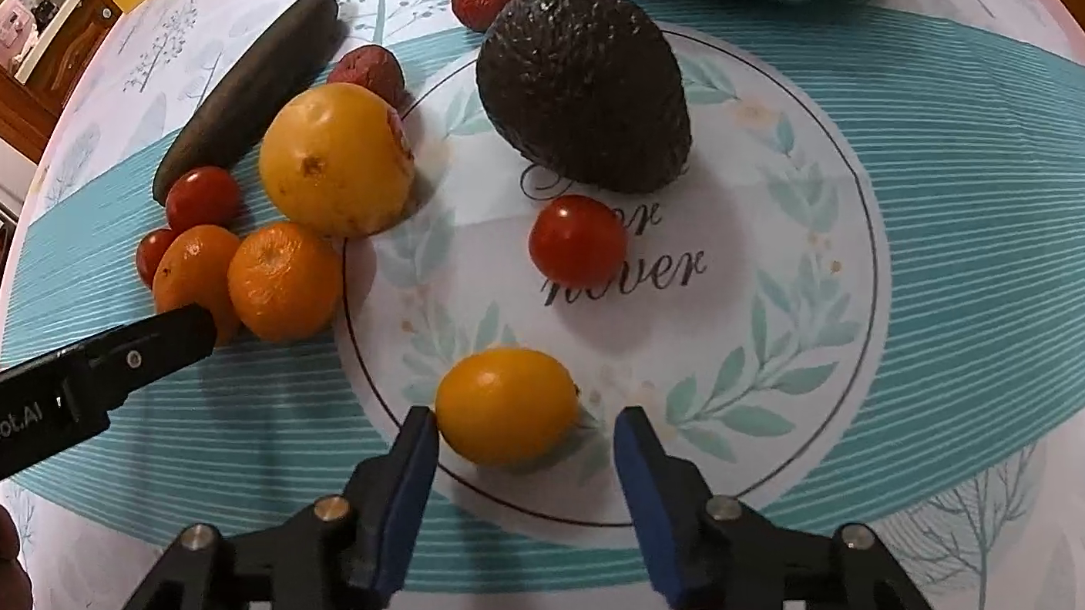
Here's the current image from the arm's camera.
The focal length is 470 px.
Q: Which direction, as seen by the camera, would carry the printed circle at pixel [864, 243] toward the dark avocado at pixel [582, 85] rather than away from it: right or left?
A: Left.
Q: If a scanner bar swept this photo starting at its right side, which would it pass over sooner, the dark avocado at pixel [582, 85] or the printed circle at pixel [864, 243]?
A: The printed circle.
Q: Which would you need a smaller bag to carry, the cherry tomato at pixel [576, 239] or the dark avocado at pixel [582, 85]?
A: The cherry tomato.
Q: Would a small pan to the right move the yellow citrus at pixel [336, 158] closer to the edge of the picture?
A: Yes.
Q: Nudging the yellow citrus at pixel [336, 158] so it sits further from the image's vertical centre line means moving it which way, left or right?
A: Left.
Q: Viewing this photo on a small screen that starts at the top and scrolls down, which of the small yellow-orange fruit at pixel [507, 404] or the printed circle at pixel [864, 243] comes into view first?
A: The printed circle.
